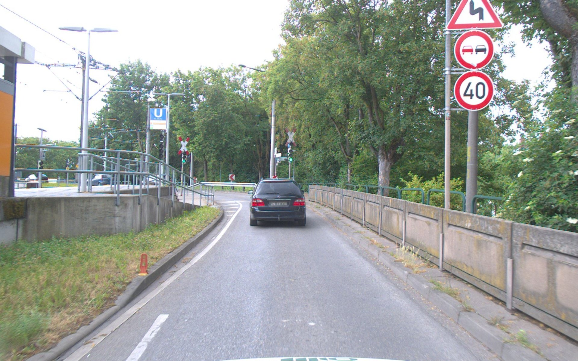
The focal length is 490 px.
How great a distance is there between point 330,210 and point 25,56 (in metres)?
13.1

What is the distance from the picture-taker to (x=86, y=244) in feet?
27.4

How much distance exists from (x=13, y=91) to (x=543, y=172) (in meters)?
9.43

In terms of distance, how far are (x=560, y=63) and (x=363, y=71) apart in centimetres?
1067

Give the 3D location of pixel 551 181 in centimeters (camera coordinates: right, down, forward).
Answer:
(439, 6, 828)

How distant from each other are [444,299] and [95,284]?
434 cm

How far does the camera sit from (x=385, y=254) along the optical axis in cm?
890

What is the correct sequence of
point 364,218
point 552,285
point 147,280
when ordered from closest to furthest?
point 552,285, point 147,280, point 364,218

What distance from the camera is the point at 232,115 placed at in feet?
158

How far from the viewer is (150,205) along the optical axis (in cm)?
1182

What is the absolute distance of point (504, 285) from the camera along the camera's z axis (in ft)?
18.0

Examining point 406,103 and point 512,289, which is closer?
point 512,289

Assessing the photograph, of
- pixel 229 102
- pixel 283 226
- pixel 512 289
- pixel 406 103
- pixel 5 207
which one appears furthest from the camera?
pixel 229 102

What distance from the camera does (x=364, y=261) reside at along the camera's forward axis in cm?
887

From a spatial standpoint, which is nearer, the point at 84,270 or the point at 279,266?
the point at 84,270

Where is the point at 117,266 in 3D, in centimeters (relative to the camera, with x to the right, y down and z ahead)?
(-259, 125, 715)

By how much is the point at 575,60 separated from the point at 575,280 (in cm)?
611

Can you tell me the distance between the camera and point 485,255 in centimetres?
594

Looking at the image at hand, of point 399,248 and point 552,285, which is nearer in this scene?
point 552,285

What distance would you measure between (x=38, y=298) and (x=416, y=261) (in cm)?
520

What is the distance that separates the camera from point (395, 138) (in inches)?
945

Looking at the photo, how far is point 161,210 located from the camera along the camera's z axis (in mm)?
12879

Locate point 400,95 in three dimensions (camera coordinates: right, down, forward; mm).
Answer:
(4623, -3411, 21094)
